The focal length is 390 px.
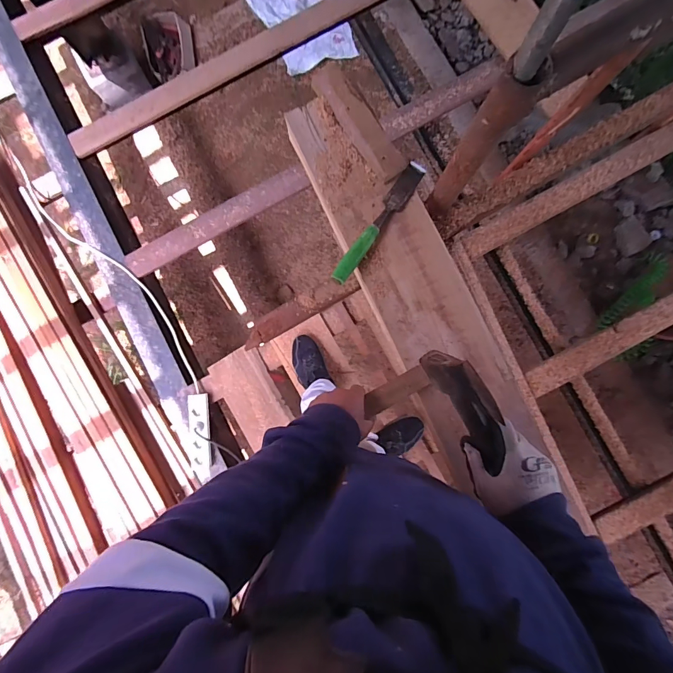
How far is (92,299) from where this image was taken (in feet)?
5.047

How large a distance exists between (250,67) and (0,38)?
3.317ft

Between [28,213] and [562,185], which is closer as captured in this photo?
[562,185]

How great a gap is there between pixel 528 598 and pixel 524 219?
4.420ft

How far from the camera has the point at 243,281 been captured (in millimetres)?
2377

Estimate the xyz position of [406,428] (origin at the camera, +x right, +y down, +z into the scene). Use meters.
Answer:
(0.228, 0.298, 1.251)

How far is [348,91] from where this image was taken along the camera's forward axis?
2.074ft

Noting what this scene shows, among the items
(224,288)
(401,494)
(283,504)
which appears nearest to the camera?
(401,494)

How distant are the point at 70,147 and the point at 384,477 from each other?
1.743m

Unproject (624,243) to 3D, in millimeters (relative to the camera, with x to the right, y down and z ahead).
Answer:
(1717, -553, 2295)

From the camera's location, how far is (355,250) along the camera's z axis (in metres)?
0.611

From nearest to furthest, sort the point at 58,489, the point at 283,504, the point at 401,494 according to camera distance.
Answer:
the point at 401,494 < the point at 283,504 < the point at 58,489

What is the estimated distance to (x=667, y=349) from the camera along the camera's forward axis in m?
2.266

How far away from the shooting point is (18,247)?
4.616 feet

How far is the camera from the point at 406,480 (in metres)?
0.403

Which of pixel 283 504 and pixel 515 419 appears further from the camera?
pixel 515 419

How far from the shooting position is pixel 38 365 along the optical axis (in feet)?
4.537

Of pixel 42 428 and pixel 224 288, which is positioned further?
pixel 224 288

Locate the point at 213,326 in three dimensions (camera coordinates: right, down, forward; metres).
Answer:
(-0.768, -0.061, 2.402)

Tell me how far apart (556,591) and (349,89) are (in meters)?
0.710

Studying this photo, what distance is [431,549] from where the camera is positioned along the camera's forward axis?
0.267m

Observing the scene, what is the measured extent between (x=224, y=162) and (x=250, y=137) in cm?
23.7

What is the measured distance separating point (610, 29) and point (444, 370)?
36.9cm
